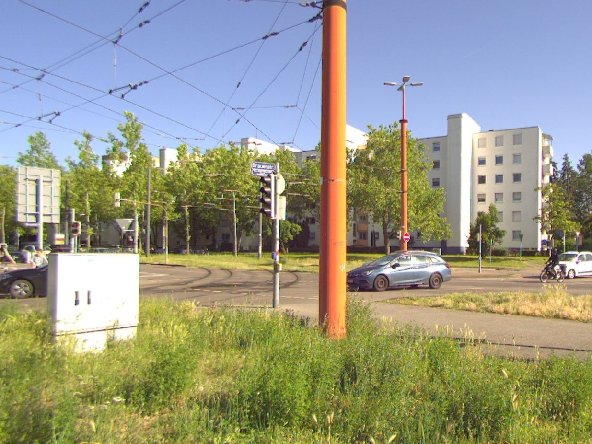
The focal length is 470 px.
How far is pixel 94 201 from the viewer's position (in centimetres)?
7831

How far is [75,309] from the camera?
23.2ft

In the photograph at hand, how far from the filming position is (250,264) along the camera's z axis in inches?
1504

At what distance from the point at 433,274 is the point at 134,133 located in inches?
1470

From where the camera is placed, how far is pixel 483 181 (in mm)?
69952

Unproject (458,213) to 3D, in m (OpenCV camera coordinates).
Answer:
(24.27, -1.27, 67.92)

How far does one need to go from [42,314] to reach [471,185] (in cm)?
7135

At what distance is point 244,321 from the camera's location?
793 centimetres

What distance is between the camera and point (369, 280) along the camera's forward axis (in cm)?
1852

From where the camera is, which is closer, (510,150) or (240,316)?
(240,316)

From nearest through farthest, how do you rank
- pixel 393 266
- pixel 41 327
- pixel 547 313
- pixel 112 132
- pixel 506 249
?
pixel 41 327 → pixel 547 313 → pixel 393 266 → pixel 112 132 → pixel 506 249

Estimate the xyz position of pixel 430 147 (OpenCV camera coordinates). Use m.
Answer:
(21.93, -11.64, 75.35)

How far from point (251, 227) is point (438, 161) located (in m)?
32.0

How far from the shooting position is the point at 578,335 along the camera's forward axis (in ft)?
25.1

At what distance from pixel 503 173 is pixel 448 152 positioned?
882 centimetres

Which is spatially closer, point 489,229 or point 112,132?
point 112,132

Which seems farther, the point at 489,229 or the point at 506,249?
the point at 506,249

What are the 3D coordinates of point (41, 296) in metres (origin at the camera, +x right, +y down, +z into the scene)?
(-3.50, 1.01, 7.09)

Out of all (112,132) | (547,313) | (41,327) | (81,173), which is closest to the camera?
(41,327)

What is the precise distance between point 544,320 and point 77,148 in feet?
176

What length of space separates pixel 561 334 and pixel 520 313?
279 centimetres

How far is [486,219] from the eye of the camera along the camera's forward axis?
5678 centimetres

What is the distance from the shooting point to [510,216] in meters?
67.4
